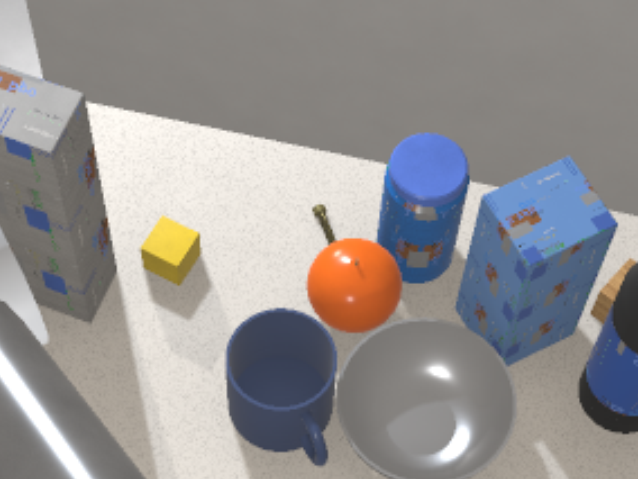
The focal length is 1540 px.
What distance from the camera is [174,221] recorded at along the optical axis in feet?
4.518

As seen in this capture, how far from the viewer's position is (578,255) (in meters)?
1.215

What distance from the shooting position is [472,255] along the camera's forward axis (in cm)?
128.6

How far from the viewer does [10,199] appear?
1.211 meters

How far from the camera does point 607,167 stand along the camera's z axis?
6.366ft

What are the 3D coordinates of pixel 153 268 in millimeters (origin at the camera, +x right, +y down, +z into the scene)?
(-149, 26, 1386)

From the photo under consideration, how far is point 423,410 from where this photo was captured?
4.372 feet

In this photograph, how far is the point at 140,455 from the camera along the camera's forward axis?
130.9cm

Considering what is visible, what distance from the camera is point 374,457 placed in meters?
1.292

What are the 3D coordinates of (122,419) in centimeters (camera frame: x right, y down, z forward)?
(-17.0, 15.5, 132.4)

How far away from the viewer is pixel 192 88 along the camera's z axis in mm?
1998
